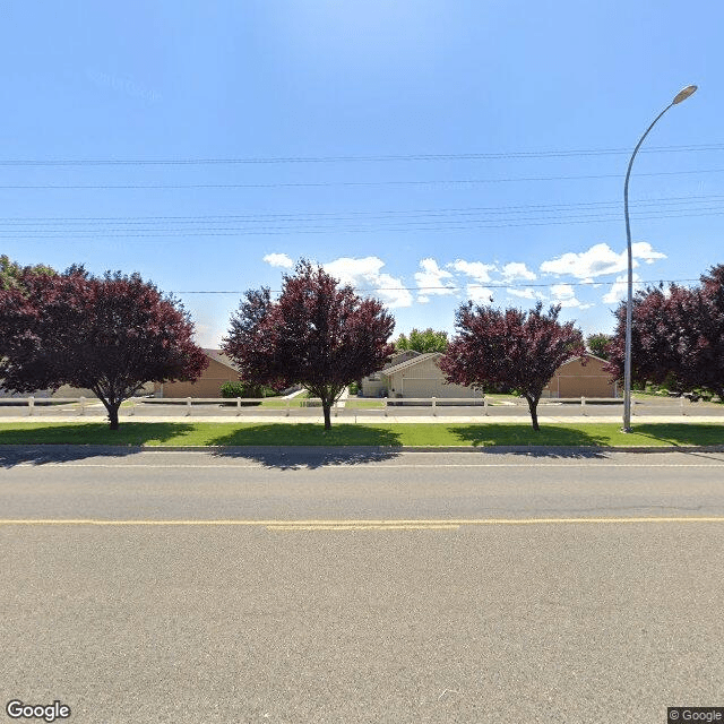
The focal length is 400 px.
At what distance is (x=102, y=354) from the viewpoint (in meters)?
14.4

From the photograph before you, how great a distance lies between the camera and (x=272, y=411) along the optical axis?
22.4 m

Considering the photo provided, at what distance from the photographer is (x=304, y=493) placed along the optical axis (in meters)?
7.68

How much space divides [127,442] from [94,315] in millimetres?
4880

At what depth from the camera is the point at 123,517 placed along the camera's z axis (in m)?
6.27

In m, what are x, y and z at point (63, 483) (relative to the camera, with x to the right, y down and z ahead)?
(-6.27, 2.56, 8.36)

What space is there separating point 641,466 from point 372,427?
30.1 ft

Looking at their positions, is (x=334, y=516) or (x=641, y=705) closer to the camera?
(x=641, y=705)

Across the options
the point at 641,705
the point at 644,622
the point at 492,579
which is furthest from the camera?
the point at 492,579

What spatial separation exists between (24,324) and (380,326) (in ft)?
42.2

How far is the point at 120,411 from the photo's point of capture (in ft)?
76.2

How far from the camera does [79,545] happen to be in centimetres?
517

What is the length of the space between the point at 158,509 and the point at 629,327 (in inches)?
611

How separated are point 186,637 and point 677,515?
283 inches

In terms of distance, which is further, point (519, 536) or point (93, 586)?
point (519, 536)

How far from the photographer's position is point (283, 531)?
225 inches

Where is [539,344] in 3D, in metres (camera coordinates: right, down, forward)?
(6.56, -0.65, 14.71)

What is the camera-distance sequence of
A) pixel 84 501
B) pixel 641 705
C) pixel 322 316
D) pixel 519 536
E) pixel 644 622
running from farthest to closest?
pixel 322 316, pixel 84 501, pixel 519 536, pixel 644 622, pixel 641 705

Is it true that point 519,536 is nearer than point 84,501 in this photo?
Yes

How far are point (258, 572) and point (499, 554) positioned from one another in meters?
2.91

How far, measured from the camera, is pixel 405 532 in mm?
5688

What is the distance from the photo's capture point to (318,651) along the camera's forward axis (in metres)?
3.21

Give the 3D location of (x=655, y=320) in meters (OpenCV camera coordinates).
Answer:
(12.31, -1.73, 16.66)
